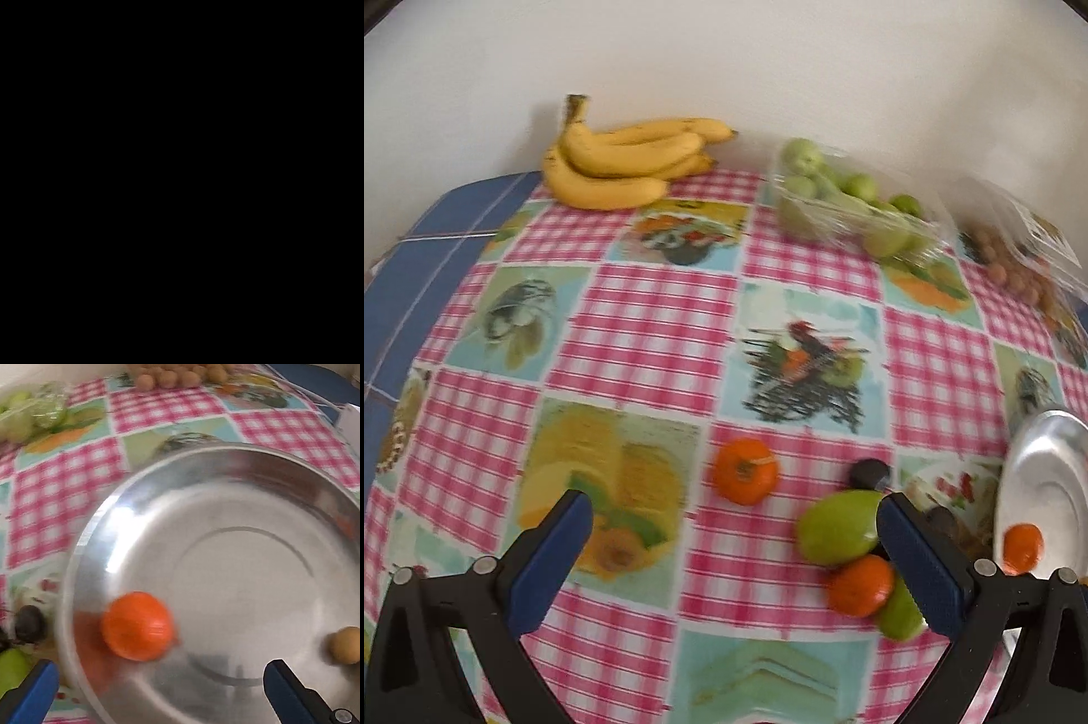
Is it the spot at column 124, row 640 or the spot at column 32, row 592 that's closer to the camera?

the spot at column 124, row 640

Guess how far the small brown fruit located at column 347, row 645 is from the lens. Give it in millimeters.

128 millimetres

How far from the camera would you say the spot at column 206, row 651 is (millimeters)?

150 millimetres

Looking at this photo, what's the depth of the blurred orange tangerine located at column 137, row 626 (millimeters)?

128 millimetres

Tell me if the steel bowl located at column 244, row 502 is nearer to the camera than 500 millimetres.

yes

Quick check: how far is the small brown fruit located at column 347, row 645 from the spot at column 124, row 640 (millimeters)?

137 millimetres

Need depth of the spot at column 322, row 438 from the camera. Give it in millimeters.

246 millimetres

